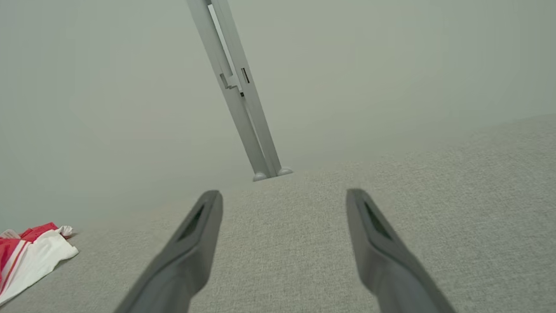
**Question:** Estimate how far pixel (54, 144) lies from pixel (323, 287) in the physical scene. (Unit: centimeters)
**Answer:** 87.0 centimeters

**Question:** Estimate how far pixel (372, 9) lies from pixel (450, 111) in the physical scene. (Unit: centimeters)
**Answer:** 28.7 centimeters

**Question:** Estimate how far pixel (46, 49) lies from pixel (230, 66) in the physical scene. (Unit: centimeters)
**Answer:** 43.8 centimeters

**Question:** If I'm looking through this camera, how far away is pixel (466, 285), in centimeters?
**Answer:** 22.5 centimeters

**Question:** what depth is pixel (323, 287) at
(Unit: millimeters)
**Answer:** 258 millimeters

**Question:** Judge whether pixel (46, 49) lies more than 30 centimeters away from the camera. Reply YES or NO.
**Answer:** YES

